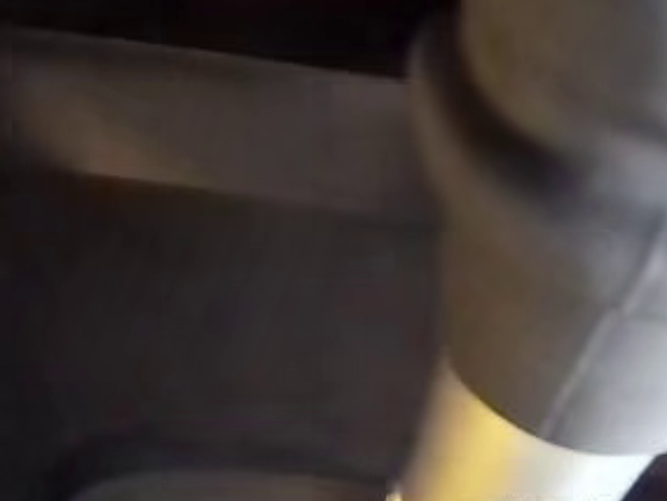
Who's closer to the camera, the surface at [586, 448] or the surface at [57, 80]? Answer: Closer: the surface at [586, 448]
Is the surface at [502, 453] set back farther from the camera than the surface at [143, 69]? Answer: Nope
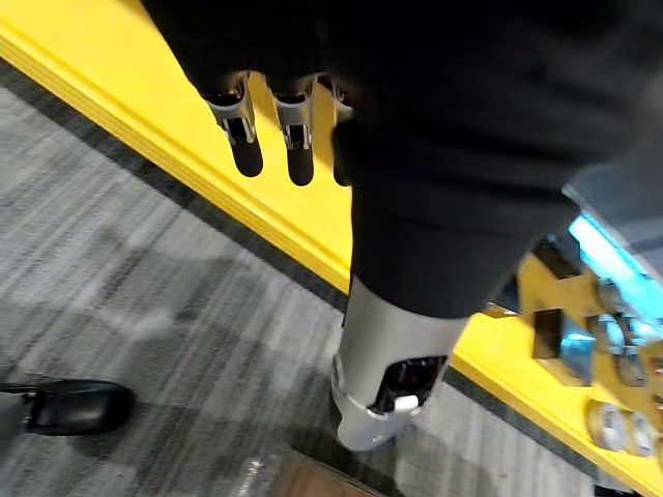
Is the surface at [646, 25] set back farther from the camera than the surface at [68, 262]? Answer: Nope
